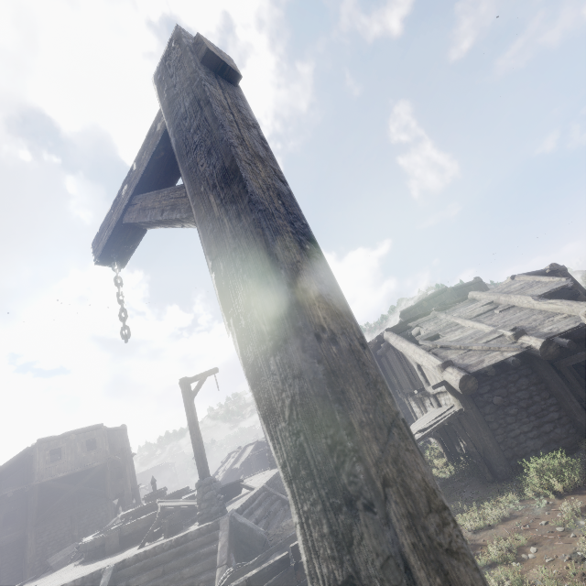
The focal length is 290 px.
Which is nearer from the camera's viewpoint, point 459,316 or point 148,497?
point 459,316

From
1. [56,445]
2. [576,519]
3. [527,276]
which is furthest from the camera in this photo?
[56,445]

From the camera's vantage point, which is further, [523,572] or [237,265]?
[523,572]

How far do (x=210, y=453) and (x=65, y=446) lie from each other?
63475 millimetres

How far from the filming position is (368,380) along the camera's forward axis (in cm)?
78

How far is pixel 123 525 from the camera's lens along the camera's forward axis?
11930mm

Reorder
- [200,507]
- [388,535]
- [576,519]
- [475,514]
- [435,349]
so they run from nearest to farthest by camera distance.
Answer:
[388,535], [576,519], [475,514], [200,507], [435,349]

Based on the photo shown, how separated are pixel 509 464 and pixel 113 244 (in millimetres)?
10595

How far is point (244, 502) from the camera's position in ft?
32.6

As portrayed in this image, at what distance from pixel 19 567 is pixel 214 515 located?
2801 cm

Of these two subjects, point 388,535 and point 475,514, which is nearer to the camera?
point 388,535

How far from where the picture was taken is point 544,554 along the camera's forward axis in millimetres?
4652

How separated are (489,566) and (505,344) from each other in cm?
631

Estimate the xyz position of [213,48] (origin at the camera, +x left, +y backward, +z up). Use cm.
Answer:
(36, -133, 111)

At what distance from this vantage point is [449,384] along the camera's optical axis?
9000mm

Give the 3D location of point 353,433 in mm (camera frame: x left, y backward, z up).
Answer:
(-130, -626, -301)

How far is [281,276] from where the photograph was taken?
771 millimetres

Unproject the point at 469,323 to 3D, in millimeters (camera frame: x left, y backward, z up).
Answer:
(-7115, -11828, -1238)

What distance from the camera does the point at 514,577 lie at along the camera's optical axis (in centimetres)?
438

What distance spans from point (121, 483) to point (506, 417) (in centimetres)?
3111

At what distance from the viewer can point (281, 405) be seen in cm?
74

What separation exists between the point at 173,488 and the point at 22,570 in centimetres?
5219

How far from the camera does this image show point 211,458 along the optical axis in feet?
259
